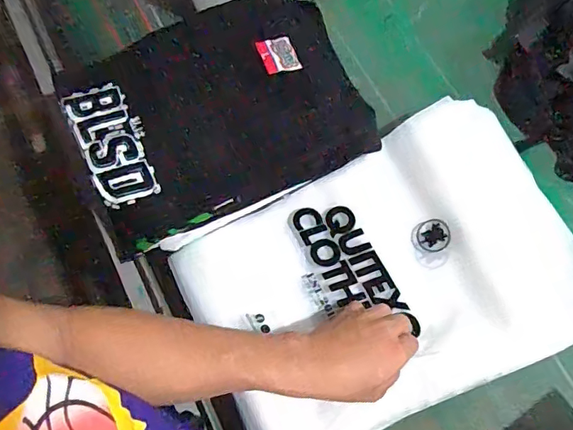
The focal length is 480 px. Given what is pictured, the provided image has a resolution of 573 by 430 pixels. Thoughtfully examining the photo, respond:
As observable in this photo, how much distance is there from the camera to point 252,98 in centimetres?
53.6

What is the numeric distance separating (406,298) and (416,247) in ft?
0.189

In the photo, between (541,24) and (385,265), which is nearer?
(385,265)

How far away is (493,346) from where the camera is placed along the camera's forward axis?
19.14 inches

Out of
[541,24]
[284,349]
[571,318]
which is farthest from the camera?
[541,24]

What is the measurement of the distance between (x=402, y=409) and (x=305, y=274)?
176 millimetres

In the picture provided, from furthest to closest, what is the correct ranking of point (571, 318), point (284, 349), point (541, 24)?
point (541, 24), point (571, 318), point (284, 349)

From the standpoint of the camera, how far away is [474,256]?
0.517 metres

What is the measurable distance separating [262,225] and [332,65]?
0.192m

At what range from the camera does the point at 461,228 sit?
1.732 feet

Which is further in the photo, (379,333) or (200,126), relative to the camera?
(200,126)

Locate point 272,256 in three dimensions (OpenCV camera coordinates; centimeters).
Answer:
(-1.6, 4.7, 54.7)

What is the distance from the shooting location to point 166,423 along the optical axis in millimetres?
416

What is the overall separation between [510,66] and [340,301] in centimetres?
40.9

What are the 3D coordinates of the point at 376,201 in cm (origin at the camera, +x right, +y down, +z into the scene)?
(10.4, -1.6, 55.2)

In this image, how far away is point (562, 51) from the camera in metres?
0.632

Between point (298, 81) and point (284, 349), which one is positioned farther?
point (298, 81)

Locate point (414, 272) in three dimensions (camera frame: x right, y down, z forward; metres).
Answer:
(0.141, 0.064, 0.527)

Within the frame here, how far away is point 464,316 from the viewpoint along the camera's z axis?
0.500 m

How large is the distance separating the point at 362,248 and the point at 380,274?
36mm

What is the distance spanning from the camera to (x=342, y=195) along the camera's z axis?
0.557m

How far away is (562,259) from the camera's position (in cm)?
50.7

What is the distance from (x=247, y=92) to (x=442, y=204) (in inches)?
9.74
